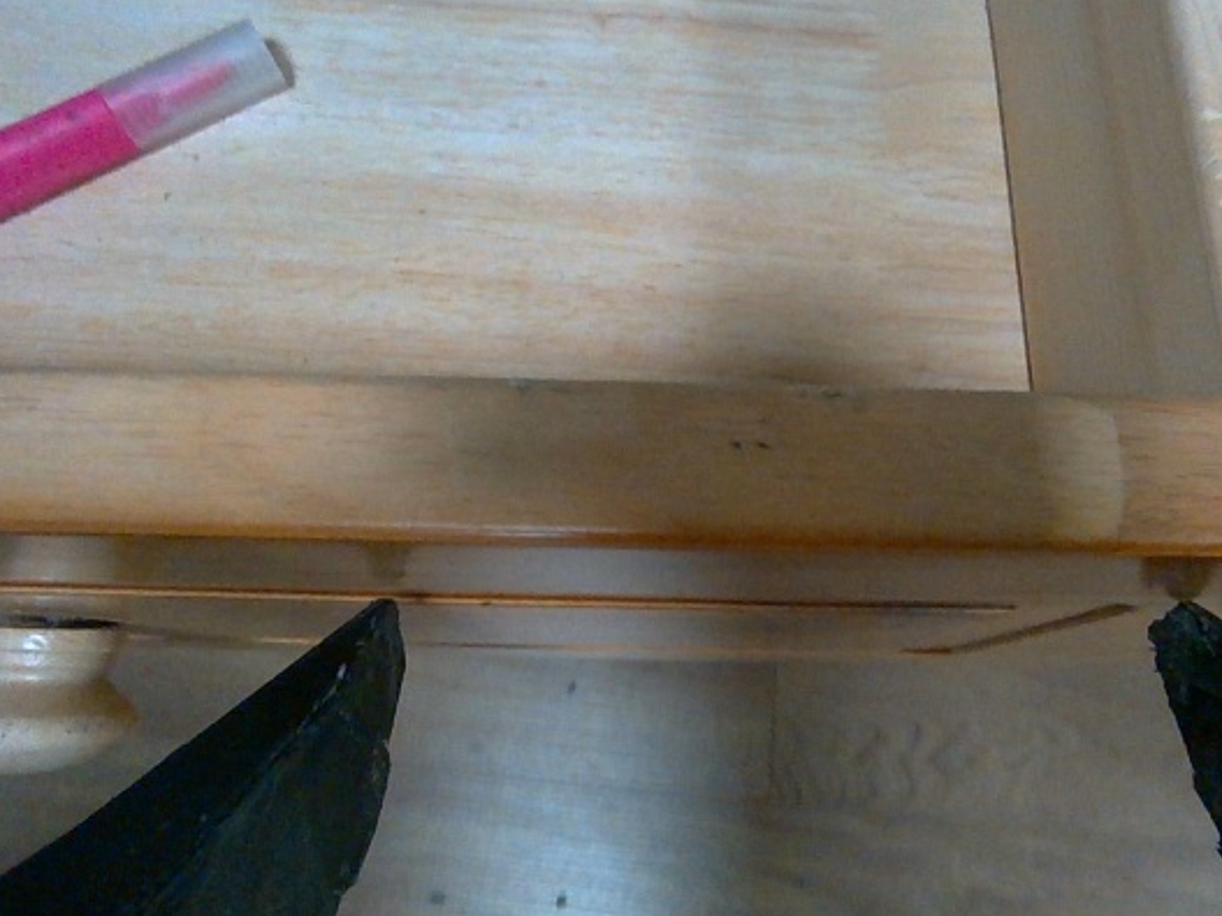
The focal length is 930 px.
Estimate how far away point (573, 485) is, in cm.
8.0
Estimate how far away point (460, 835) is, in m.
0.418
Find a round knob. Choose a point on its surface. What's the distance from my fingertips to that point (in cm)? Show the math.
Where the fingertips would meet: pixel (764, 622), depth ≈ 10.0 cm
Round knob: pixel (45, 710), depth ≈ 13.3 cm
Ahead = object depth - fingertip depth = 13.3 - 10.0 = 3.3 cm
Right of the fingertips ≈ -10.2 cm
Down from the fingertips ≈ 2.1 cm
Total distance = √(ahead² + right² + down²) = √(3.3² + (-10.2)² + 2.1²) = 10.9 cm
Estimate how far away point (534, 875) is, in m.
0.412
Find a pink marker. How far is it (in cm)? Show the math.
Pixel: (158, 103)
Edges: (87, 91), (120, 163)
Size in pixels = √((120 - 87)² + (163 - 91)²) = 79 px
True size ≈ 1.6 cm
Distance = focal length · true size / size in pixels = 930 · 1.6 / 79 = 18.8 cm
